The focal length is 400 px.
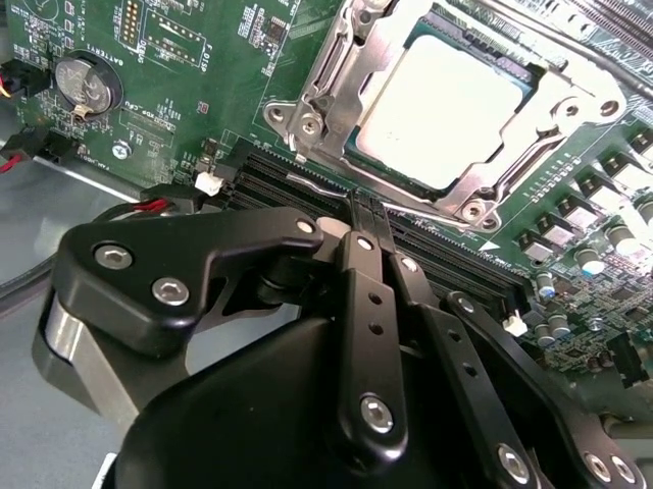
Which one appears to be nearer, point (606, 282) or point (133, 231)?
point (133, 231)

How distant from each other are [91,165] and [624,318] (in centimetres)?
25.2

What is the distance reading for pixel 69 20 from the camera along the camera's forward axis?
134mm

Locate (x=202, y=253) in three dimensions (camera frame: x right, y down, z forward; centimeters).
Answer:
(-2.6, 0.2, 8.5)

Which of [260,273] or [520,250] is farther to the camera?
[520,250]

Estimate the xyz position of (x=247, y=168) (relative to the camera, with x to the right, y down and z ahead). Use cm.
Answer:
(-3.1, -2.9, 15.8)

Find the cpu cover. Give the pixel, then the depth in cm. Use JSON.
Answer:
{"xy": [342, 70], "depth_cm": 12.5}

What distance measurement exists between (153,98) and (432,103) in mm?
100

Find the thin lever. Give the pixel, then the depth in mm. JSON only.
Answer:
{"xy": [316, 186], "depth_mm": 161}

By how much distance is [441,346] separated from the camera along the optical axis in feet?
0.29

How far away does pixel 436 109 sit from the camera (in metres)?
0.13

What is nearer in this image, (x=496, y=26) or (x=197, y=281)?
(x=197, y=281)

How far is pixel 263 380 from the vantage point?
6.9cm

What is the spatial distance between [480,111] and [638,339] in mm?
153

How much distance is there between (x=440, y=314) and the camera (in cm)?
10.2

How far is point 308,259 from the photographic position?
0.11 metres

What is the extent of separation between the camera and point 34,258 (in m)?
0.15

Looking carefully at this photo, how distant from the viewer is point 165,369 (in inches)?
2.75

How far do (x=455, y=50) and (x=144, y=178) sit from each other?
5.24 inches
